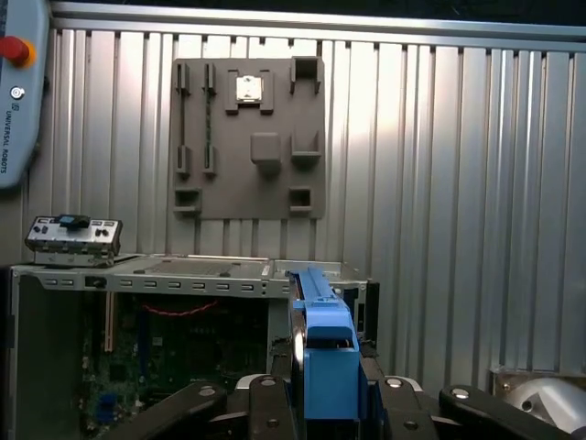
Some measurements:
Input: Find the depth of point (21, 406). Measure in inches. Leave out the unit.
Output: 13.5
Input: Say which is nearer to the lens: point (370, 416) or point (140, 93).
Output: point (370, 416)
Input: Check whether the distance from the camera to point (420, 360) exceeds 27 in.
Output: no
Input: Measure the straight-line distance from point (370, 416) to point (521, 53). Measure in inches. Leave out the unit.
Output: 22.5
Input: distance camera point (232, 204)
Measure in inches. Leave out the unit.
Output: 19.4
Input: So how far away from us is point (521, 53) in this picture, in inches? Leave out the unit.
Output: 19.9
